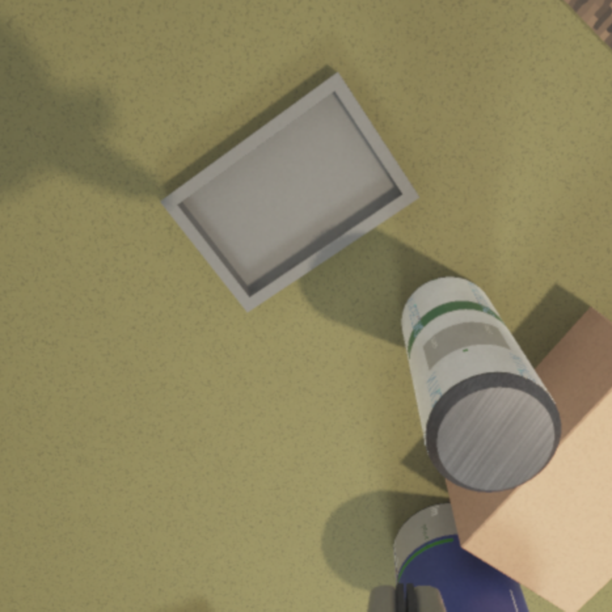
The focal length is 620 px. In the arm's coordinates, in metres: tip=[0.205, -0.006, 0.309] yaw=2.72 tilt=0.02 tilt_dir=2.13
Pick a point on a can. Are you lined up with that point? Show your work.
Can: at (476, 389)
Spot straight below the gripper: (373, 291)
Gap right in the image ≈ 0.034 m
Gap up in the image ≈ 0.004 m
Image right, in the arm's axes = (cos(yaw), sin(yaw)) = (cos(2.72), sin(2.72)) = (-0.912, 0.409)
Image up, in the arm's axes = (-sin(yaw), cos(yaw)) = (-0.409, -0.912)
Move = gap right × image right + gap up × image up = 0.034 × (-0.912, 0.409) + 0.004 × (-0.409, -0.912) = (-0.033, 0.010) m
Goal = tip + move = (0.205, -0.006) + (-0.033, 0.010) = (0.172, 0.004) m
Distance to move = √((-0.033)² + 0.010²) = 0.034 m
Lined up (within 0.02 m)? 0.034 ≥ 0.02, so no
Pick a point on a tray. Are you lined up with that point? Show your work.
Tray: at (291, 194)
Spot straight below the gripper: (373, 291)
Gap right in the image ≈ -0.046 m
Gap up in the image ≈ 0.055 m
Image right, in the arm's axes = (cos(yaw), sin(yaw)) = (cos(2.72), sin(2.72)) = (-0.912, 0.409)
Image up, in the arm's axes = (-sin(yaw), cos(yaw)) = (-0.409, -0.912)
Move = gap right × image right + gap up × image up = -0.046 × (-0.912, 0.409) + 0.055 × (-0.409, -0.912) = (0.019, -0.069) m
Goal = tip + move = (0.205, -0.006) + (0.019, -0.069) = (0.224, -0.075) m
Distance to move = √(0.019² + (-0.069)²) = 0.072 m
Lined up (within 0.02 m)? 0.072 ≥ 0.02, so no
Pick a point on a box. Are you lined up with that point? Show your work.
Box: at (602, 467)
Spot straight below the gripper: (373, 291)
Gap right in the image ≈ 0.114 m
Gap up in the image ≈ -0.072 m
Image right, in the arm's axes = (cos(yaw), sin(yaw)) = (cos(2.72), sin(2.72)) = (-0.912, 0.409)
Image up, in the arm's axes = (-sin(yaw), cos(yaw)) = (-0.409, -0.912)
Move = gap right × image right + gap up × image up = 0.114 × (-0.912, 0.409) + (-0.072) × (-0.409, -0.912) = (-0.075, 0.112) m
Goal = tip + move = (0.205, -0.006) + (-0.075, 0.112) = (0.130, 0.106) m
Distance to move = √((-0.075)² + 0.112²) = 0.135 m
Lined up (within 0.02 m)? 0.135 ≥ 0.02, so no
